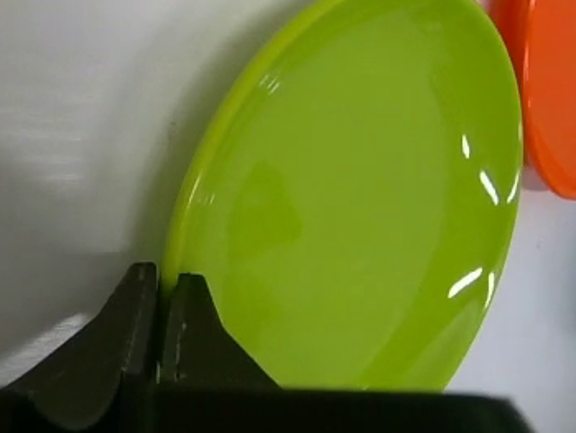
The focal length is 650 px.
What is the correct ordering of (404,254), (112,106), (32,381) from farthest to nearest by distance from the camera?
1. (404,254)
2. (112,106)
3. (32,381)

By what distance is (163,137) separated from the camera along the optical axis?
0.14m

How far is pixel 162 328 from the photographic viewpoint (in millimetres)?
122

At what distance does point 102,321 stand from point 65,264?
0.112 feet

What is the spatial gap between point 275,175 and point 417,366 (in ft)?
0.33

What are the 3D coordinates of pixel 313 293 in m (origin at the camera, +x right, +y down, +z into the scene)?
(0.007, 0.023, 0.195)

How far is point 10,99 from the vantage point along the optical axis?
11.6 centimetres

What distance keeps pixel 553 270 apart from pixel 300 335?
0.565 ft

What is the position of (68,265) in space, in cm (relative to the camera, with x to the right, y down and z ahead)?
(-4.7, 1.1, 13.5)

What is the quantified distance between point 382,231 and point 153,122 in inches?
3.77

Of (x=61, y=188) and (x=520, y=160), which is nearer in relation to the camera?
(x=61, y=188)

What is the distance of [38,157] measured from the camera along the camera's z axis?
0.405 feet

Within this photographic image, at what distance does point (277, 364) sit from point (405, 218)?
0.07 meters

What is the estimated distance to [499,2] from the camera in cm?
22.5

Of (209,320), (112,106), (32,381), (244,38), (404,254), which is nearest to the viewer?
(32,381)

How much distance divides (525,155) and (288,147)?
131 mm

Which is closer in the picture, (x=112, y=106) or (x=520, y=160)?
(x=112, y=106)

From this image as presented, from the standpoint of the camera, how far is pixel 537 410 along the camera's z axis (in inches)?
14.05

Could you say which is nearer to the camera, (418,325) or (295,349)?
(295,349)

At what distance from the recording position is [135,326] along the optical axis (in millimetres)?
104

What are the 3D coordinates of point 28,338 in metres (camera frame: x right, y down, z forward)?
(-0.055, 0.026, 0.132)

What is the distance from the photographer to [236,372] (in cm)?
8.7

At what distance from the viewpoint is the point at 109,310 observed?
0.11 meters
